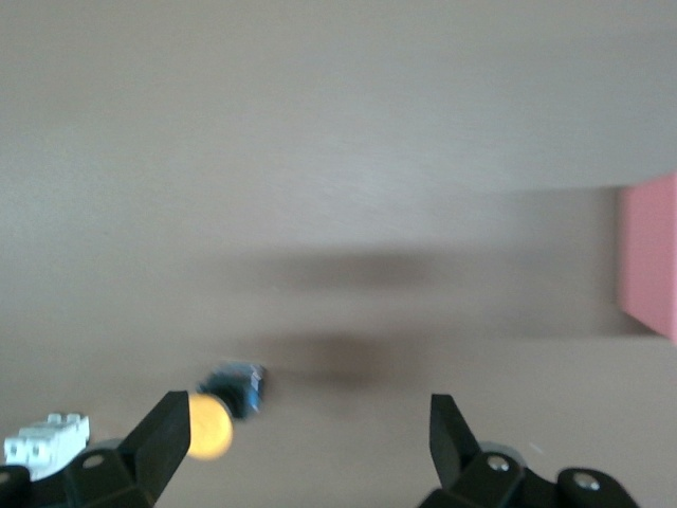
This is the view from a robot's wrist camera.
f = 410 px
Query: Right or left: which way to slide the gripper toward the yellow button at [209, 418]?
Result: left
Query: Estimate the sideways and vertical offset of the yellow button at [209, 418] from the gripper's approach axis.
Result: 69 millimetres left; 50 millimetres down
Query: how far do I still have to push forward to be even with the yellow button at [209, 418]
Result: 81 millimetres
